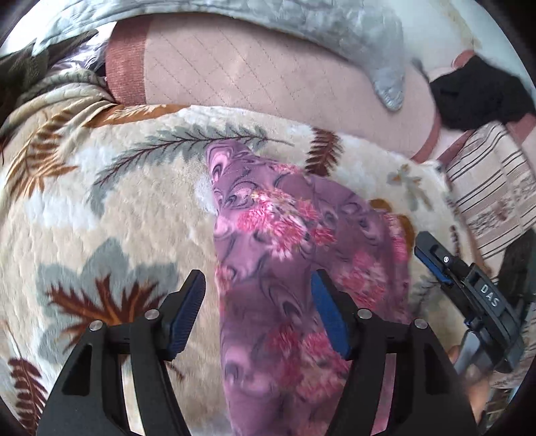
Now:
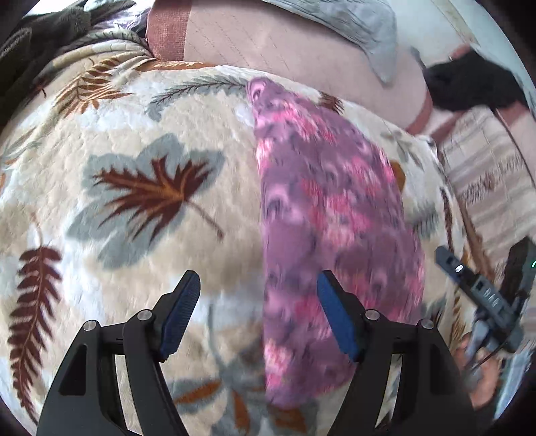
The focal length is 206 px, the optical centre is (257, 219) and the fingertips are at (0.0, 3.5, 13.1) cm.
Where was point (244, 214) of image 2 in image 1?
[205, 351]
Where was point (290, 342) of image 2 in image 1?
out of view
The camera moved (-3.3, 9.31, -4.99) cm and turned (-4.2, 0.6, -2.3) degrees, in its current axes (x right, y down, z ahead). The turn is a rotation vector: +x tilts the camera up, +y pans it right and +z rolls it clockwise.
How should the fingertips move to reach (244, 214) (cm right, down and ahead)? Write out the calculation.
Same point in image 1: (205, 351)
Lens distortion: too large to triangulate
Depth ~ 18.4 cm
Right of the camera = (x - centre x) * depth / focal length = (244 - 257) * 18.4 / 206 = -1.2 cm
Down from the camera = (y - centre y) * depth / focal length = (214 - 219) * 18.4 / 206 = -0.4 cm
Offset = (right, down, depth) - fingertips = (-1.2, -0.4, 18.4) - (0.0, 3.5, 13.1) = (-1.2, -3.9, 5.3) cm
If I closed now, would that point be between the fingertips? no
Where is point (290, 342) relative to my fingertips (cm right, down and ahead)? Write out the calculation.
Same point in image 1: out of view, so can't triangulate
Depth ~ 12.1 cm
Right of the camera ~ 2.2 cm
Down from the camera ~ 8.4 cm
Offset = (right, down, depth) - fingertips = (2.2, 8.4, 12.1) - (0.0, 3.5, 13.1) = (2.2, 4.9, -1.0) cm
If I closed now, would that point be between the fingertips? no
